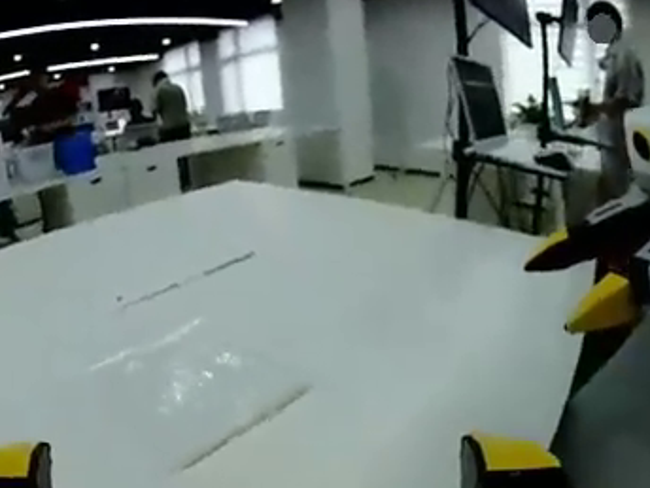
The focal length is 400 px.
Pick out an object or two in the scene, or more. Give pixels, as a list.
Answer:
- clear bag (191, 383)

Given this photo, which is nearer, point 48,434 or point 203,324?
point 48,434

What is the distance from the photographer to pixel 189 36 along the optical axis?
600.4 centimetres

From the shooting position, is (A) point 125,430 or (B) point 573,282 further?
(B) point 573,282

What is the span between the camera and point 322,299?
1.910 feet

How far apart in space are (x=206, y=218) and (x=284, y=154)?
2.867m

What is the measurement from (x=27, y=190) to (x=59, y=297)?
1.837 m

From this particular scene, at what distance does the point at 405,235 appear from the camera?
841 mm

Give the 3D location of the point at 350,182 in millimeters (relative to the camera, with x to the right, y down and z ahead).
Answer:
(339, -785, 5121)

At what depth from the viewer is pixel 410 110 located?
5230mm

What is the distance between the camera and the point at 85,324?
0.504 meters

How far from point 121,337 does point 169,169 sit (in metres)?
2.435

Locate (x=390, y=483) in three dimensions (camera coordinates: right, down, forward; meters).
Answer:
(0.061, 0.190, 0.280)

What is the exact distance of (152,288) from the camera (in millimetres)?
617

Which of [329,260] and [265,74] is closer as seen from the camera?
[329,260]

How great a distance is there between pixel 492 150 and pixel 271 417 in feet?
2.907

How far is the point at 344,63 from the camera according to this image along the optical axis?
4.720 m

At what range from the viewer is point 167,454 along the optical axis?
11.80 inches
